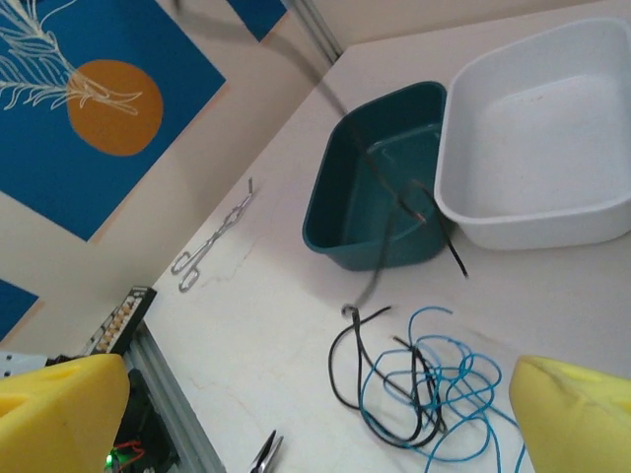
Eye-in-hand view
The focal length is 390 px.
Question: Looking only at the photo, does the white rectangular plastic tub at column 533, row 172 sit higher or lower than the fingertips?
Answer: higher

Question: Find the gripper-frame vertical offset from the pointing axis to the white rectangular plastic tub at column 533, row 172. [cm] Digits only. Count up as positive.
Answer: -4

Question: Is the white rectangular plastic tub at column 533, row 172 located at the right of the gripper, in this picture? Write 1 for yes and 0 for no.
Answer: 1

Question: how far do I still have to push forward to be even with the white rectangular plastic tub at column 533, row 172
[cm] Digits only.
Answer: 31

